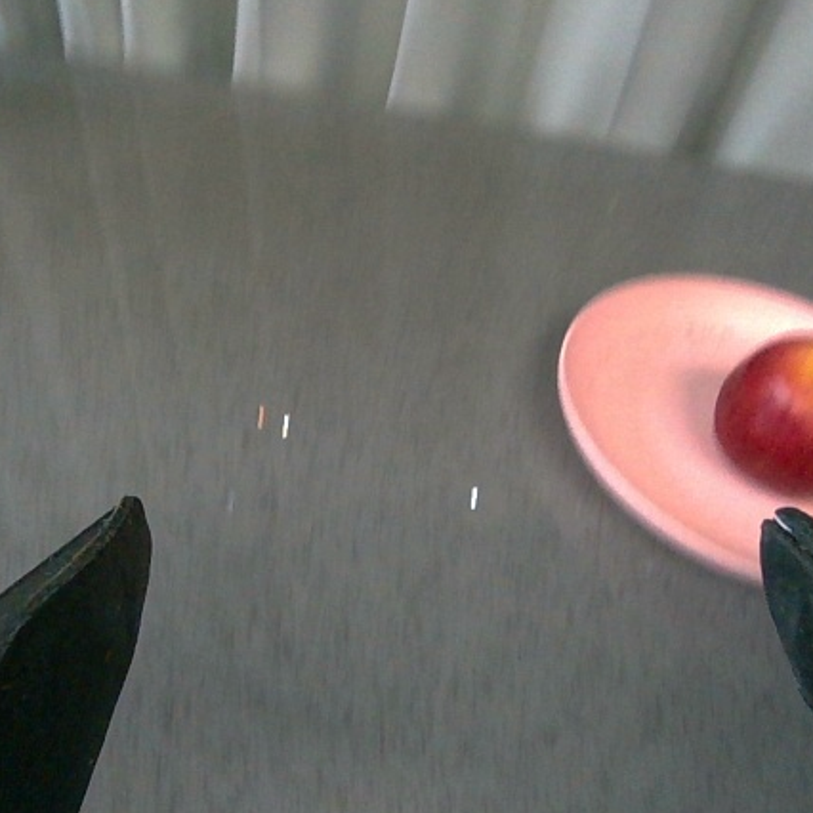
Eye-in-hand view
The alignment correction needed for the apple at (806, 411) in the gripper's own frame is 7.5in right and 4.8in down.
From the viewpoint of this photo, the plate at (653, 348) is 18.4in away.
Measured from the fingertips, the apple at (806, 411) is 12.4in away.
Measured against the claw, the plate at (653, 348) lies right.
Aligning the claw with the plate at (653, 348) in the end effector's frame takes 6.3in right and 6.0in down.
